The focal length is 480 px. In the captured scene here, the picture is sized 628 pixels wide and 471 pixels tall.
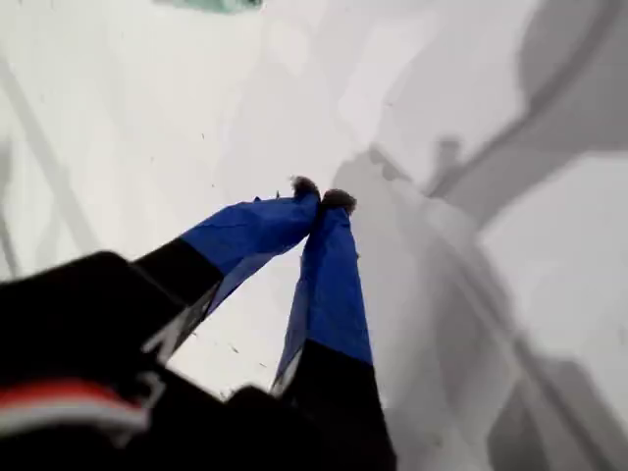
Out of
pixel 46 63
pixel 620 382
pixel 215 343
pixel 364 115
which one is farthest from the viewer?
pixel 46 63

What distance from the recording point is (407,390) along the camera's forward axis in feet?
0.602

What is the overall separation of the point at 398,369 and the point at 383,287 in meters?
0.032

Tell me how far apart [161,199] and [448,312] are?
0.605 feet

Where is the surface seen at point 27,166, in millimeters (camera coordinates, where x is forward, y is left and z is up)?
(407, 237, 58)

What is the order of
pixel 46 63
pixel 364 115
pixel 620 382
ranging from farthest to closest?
1. pixel 46 63
2. pixel 364 115
3. pixel 620 382

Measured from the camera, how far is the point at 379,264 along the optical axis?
0.608ft

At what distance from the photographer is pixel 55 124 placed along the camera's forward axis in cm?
36.6

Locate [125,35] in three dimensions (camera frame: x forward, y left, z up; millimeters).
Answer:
(286, 109, 118)

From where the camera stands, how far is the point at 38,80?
377mm

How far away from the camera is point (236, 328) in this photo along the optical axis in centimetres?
24.6

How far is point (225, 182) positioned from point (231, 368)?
97 millimetres

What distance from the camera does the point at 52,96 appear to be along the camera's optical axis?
364 millimetres

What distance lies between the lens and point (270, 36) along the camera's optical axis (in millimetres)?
211

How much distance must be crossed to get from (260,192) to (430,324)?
9.9cm

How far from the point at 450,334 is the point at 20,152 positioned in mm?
402

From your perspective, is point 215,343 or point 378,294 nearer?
point 378,294

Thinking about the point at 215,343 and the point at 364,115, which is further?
the point at 215,343

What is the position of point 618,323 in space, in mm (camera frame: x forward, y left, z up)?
(131, -83, -24)

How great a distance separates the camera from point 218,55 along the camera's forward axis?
234 millimetres

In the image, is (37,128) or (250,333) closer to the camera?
(250,333)

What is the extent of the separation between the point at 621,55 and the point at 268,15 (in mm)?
140

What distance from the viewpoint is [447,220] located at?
0.528 feet
